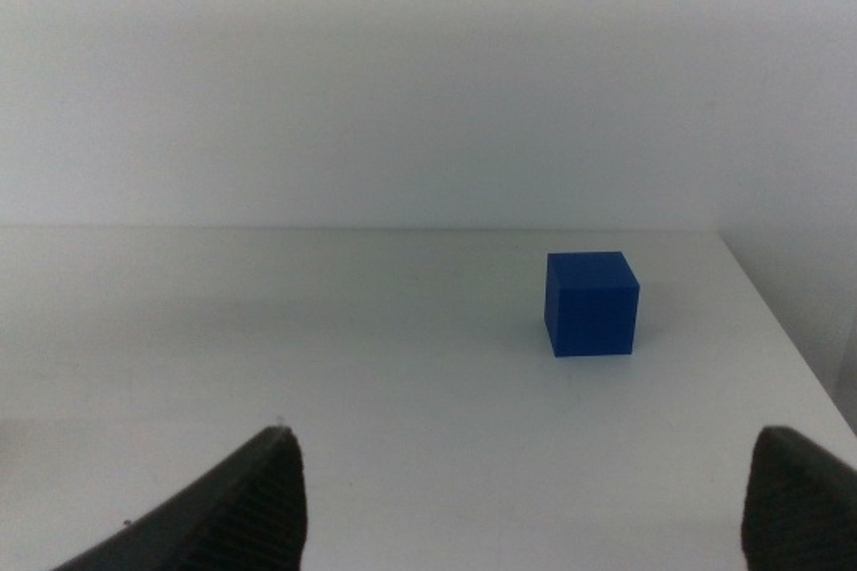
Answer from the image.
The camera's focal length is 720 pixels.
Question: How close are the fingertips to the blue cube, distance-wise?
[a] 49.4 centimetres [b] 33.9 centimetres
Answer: b

